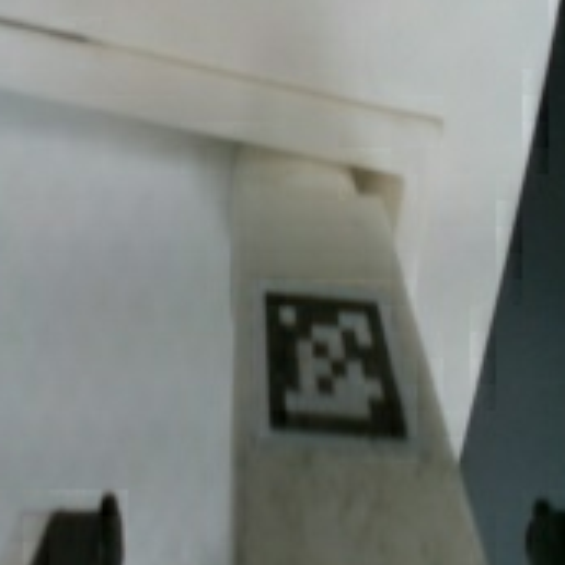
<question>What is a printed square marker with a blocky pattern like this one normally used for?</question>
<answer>Helping cameras identify and locate things</answer>
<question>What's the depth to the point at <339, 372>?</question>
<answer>The depth is 0.083 meters.</answer>
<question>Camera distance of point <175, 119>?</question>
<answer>0.103 meters from the camera.</answer>
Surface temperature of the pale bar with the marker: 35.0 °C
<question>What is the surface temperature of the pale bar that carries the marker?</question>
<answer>The surface temperature of the pale bar is 35.0 °C.</answer>
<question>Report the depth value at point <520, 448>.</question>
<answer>I'd estimate 0.176 meters.</answer>
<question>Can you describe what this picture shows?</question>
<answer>A blurry close-up shows a pale bar with a square coded marker on it, set against whitish surfaces, with a dark area on the right and dark gripper tips at the bottom corners.</answer>
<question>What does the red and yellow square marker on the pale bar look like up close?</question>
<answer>The square marker isn't red and yellow; it has a black border with a blocky black and whitish pattern inside.</answer>
